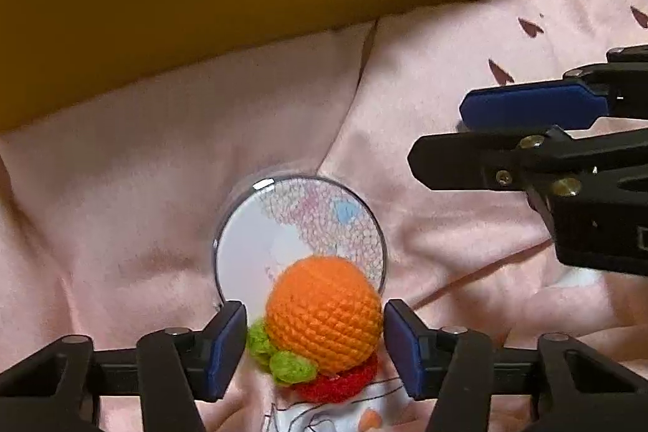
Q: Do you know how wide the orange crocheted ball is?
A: 3.9 cm
